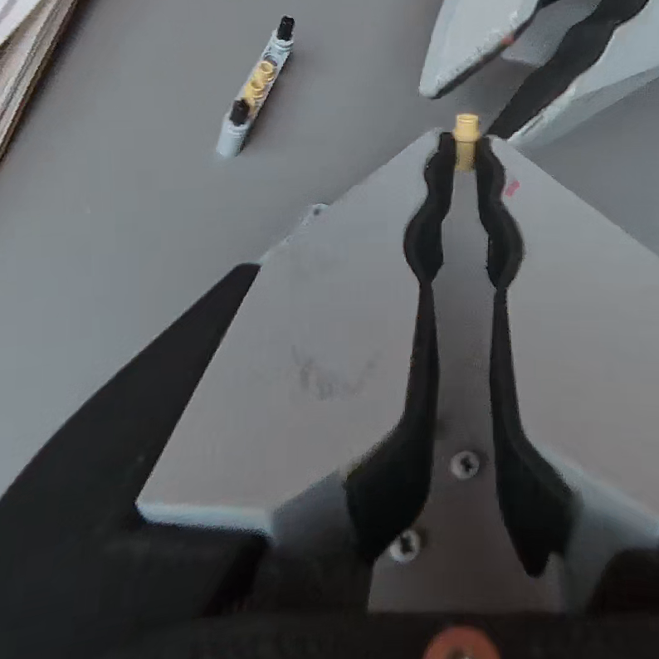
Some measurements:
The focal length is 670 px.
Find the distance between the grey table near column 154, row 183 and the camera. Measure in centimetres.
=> Roughly 20.7 cm.
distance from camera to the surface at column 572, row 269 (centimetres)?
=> Roughly 8.9 cm.
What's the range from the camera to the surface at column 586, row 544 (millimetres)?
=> Roughly 71 mm.
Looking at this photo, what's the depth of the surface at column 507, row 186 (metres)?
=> Roughly 0.107 m.
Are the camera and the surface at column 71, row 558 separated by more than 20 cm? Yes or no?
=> No.
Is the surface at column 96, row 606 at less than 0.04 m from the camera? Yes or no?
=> No.
